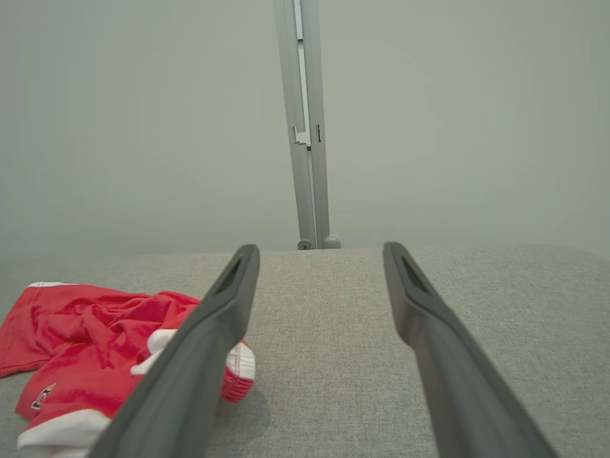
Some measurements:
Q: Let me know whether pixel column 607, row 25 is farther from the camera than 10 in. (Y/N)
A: Y
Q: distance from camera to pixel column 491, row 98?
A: 59.2 cm
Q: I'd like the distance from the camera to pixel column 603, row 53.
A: 53.0 cm
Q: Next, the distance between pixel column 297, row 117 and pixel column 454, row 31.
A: 32.9 cm
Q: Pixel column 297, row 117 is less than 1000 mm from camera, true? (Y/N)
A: Y
